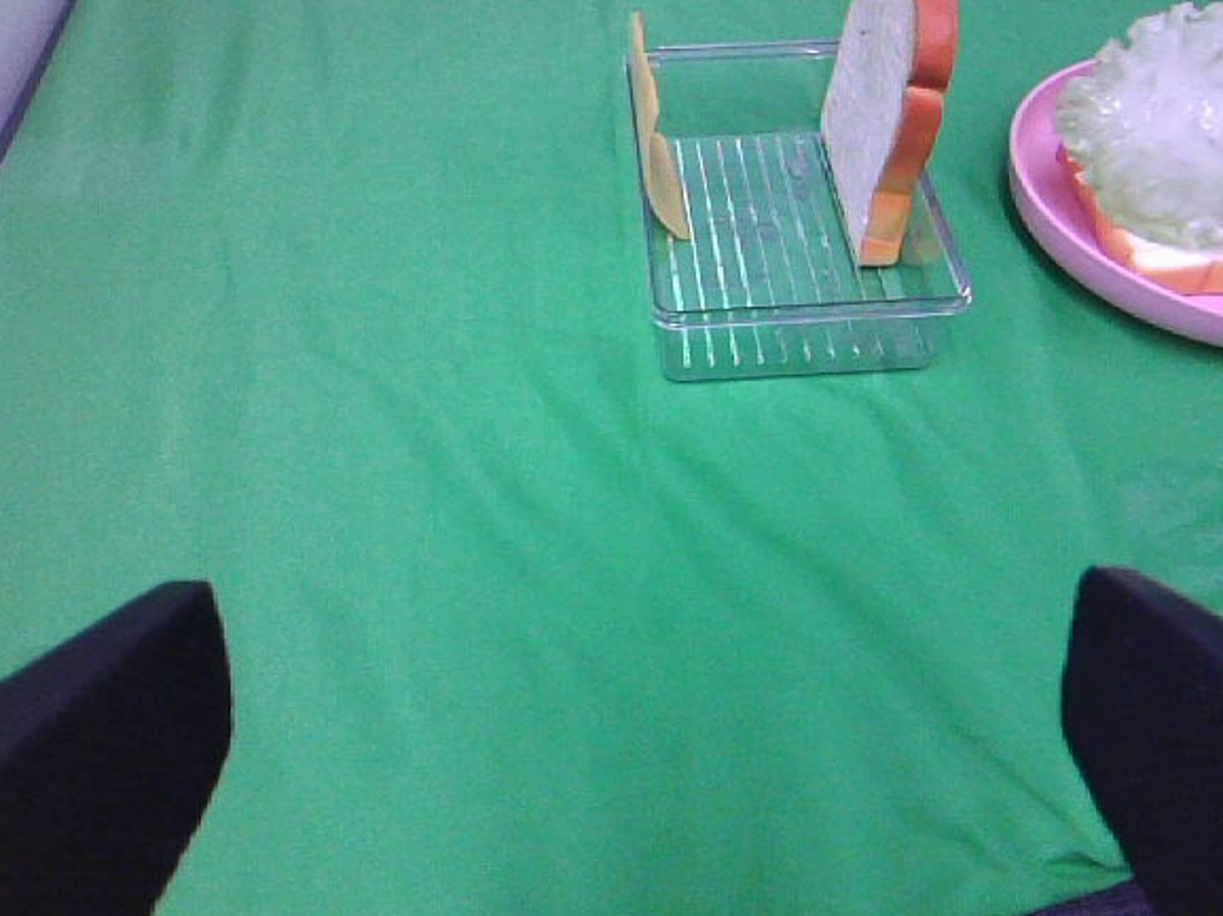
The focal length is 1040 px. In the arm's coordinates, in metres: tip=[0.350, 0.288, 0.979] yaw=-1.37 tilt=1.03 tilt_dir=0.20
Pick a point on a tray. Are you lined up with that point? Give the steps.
Tray: pixel (798, 314)
Spot straight below the gripper: below the picture
Error right in the picture ≈ 0.071 m
Error up in the picture ≈ 0.239 m
Picture right, in the arm's axes = (cos(yaw), sin(yaw)) = (cos(-1.37), sin(-1.37)) = (0.199, -0.980)
Picture up, in the arm's axes = (-sin(yaw), cos(yaw)) = (0.980, 0.199)
Move = error right * picture right + error up * picture up = 0.071 * (0.199, -0.980) + 0.239 * (0.980, 0.199) = (0.248, -0.022) m
Target = tip + move = (0.350, 0.288) + (0.248, -0.022) = (0.598, 0.266) m
Length of the move = sqrt(0.248^2 + (-0.022)^2) = 0.249 m
Lined up (within 0.02 m)? 0.249 >= 0.02, so no
